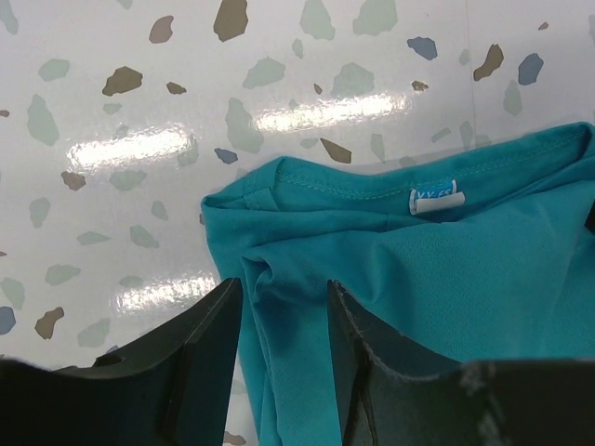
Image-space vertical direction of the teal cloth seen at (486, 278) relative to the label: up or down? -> Down
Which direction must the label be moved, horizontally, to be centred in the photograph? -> Left
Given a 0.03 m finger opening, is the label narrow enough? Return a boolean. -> True
